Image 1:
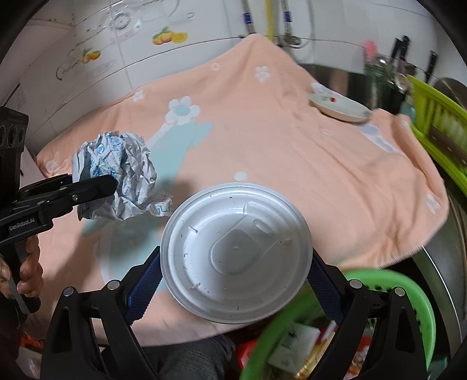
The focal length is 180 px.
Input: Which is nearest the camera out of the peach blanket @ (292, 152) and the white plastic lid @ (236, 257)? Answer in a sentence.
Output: Measured from the camera, the closer of the peach blanket @ (292, 152) and the white plastic lid @ (236, 257) is the white plastic lid.
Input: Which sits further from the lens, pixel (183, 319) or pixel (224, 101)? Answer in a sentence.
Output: Out of pixel (224, 101) and pixel (183, 319), the one further from the camera is pixel (224, 101).
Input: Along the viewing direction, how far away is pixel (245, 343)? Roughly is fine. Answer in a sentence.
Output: The range from the camera to pixel (245, 343) is 308 mm.
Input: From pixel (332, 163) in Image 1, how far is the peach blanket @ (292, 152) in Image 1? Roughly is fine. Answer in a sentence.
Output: The peach blanket @ (292, 152) in Image 1 lies at a distance from pixel (332, 163) in Image 1 of about 70 mm.
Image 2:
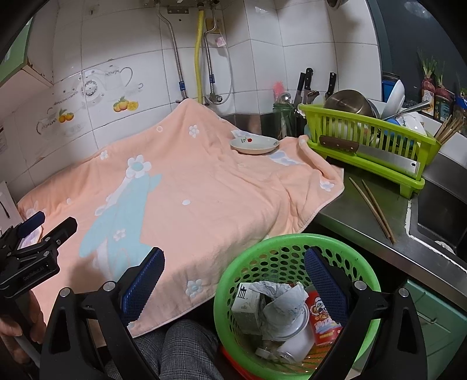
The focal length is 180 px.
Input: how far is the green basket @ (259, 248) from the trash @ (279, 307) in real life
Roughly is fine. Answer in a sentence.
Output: Taking depth into account, the trash @ (279, 307) and the green basket @ (259, 248) are 115 mm apart.
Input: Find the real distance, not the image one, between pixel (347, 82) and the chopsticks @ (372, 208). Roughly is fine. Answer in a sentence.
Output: A string stretched from pixel (347, 82) to the chopsticks @ (372, 208) would measure 568 mm.
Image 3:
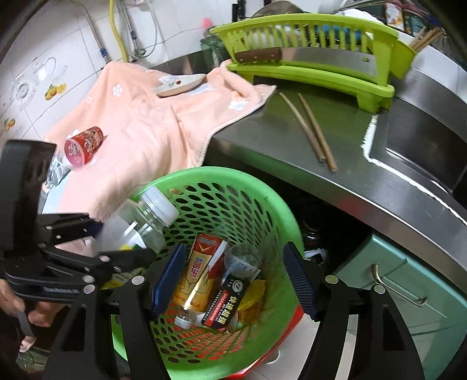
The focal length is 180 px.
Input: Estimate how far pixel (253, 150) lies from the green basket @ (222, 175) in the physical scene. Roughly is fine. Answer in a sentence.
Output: The estimated distance from pixel (253, 150) to the green basket @ (222, 175) is 56 mm.
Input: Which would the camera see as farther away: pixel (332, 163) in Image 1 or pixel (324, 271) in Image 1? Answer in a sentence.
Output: Between pixel (332, 163) in Image 1 and pixel (324, 271) in Image 1, the object deeper in the scene is pixel (332, 163) in Image 1.
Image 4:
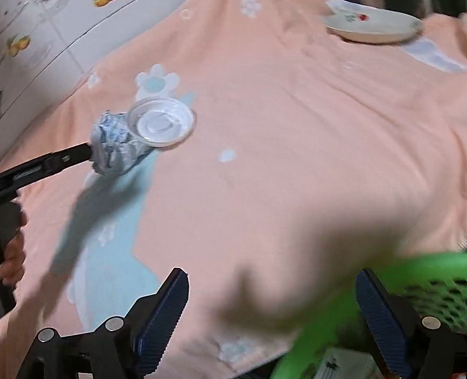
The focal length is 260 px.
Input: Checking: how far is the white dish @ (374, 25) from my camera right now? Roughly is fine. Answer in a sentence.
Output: Looking through the camera, the white dish @ (374, 25) is about 376 mm away.
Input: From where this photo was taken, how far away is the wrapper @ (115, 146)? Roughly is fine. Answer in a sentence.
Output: The camera sees the wrapper @ (115, 146) at a depth of 323 mm.
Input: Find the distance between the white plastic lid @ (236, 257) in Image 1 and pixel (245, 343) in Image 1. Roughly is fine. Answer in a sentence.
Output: The segment joining the white plastic lid @ (236, 257) in Image 1 and pixel (245, 343) in Image 1 has a length of 356 mm.
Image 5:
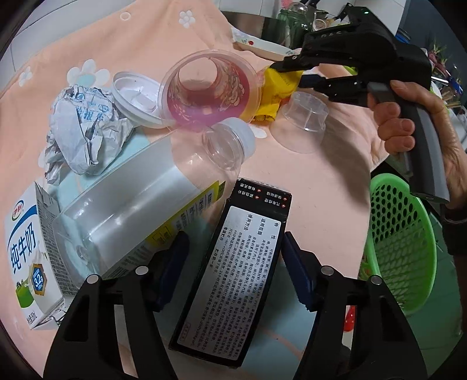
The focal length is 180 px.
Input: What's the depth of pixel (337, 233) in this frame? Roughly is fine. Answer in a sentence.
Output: The z-distance from the camera to pixel (337, 233) is 138 mm.
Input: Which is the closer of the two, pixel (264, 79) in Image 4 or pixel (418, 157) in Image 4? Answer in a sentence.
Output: Pixel (264, 79) in Image 4 and pixel (418, 157) in Image 4 differ in depth, and the closer of them is pixel (418, 157) in Image 4.
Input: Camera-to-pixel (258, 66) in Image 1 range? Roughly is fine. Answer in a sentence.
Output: Measured from the camera, pixel (258, 66) in Image 1 is 384 mm away.
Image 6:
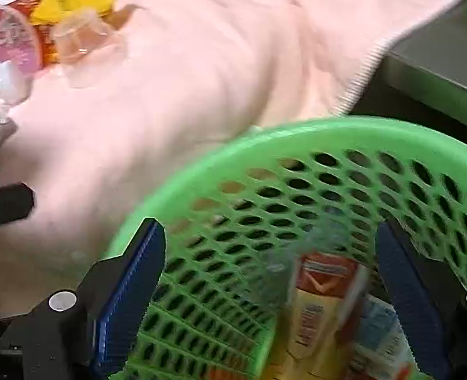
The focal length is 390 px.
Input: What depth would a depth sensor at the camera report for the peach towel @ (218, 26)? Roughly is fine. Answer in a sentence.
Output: The distance between the lens and the peach towel @ (218, 26) is 291 mm.
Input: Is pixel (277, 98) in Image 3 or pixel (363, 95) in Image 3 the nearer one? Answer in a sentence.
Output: Looking at pixel (277, 98) in Image 3 and pixel (363, 95) in Image 3, the camera sits closer to pixel (363, 95) in Image 3.
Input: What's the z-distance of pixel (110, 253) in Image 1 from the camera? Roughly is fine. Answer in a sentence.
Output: Measured from the camera, pixel (110, 253) in Image 1 is 195 mm away.
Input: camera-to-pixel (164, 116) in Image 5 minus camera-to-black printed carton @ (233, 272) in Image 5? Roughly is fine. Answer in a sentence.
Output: Pixel (164, 116) in Image 5 is more remote from the camera than the black printed carton @ (233, 272) in Image 5 by 50 mm.
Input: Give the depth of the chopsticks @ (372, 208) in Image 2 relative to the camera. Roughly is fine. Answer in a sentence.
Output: From the lens, the chopsticks @ (372, 208) in Image 2 is about 300 mm away.
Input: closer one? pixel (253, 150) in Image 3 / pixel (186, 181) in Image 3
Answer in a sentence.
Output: Of pixel (186, 181) in Image 3 and pixel (253, 150) in Image 3, the one nearer the lens is pixel (253, 150) in Image 3.
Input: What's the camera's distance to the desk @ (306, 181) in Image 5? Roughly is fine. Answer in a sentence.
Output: Along the camera's viewing axis, the desk @ (306, 181) in Image 5 is 163 mm out.
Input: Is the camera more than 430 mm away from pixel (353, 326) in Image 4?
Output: No.
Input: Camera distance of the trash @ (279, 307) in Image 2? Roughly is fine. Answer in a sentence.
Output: Looking through the camera, the trash @ (279, 307) in Image 2 is about 228 mm away.
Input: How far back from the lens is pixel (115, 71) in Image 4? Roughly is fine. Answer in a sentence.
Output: The depth at pixel (115, 71) in Image 4 is 467 mm.
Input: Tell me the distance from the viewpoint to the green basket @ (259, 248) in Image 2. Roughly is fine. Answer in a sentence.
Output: The depth of the green basket @ (259, 248) in Image 2 is 313 mm.
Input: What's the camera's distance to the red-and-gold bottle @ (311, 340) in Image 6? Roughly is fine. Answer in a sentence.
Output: Judging by eye, the red-and-gold bottle @ (311, 340) in Image 6 is 286 mm from the camera.
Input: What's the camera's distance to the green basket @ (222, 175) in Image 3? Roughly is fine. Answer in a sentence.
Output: From the lens, the green basket @ (222, 175) in Image 3 is about 241 mm away.
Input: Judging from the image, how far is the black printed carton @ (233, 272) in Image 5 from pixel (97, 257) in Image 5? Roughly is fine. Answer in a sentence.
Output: The segment joining the black printed carton @ (233, 272) in Image 5 and pixel (97, 257) in Image 5 has a length of 105 mm.
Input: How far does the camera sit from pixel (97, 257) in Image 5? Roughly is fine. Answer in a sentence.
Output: The photo places pixel (97, 257) in Image 5 at a depth of 101 mm.
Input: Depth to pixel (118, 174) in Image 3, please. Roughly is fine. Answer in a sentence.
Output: The estimated depth of pixel (118, 174) in Image 3 from the camera is 240 mm.
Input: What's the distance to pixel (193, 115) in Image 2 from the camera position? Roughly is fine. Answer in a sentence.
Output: The range from the camera to pixel (193, 115) in Image 2 is 608 mm.
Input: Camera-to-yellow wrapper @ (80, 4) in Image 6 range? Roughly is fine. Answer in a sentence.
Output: The yellow wrapper @ (80, 4) in Image 6 lies at roughly 300 mm from the camera.
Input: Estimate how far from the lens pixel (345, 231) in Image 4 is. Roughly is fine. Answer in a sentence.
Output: Looking through the camera, pixel (345, 231) in Image 4 is about 165 mm away.
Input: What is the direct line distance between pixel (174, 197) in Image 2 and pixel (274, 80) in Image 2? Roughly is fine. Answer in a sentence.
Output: The vector from pixel (174, 197) in Image 2 to pixel (274, 80) in Image 2 has a length of 682 mm.
